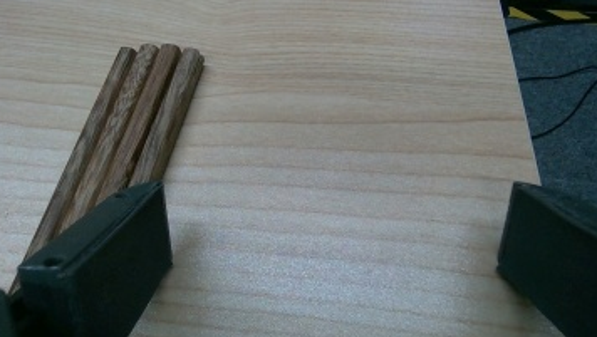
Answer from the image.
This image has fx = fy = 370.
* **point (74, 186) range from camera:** 10.3 cm
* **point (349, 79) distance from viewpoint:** 12.8 cm
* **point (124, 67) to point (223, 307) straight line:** 8.5 cm
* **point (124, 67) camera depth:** 12.3 cm
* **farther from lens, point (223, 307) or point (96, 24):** point (96, 24)
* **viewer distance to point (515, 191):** 7.8 cm
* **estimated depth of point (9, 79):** 13.1 cm
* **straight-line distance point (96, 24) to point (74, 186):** 7.6 cm
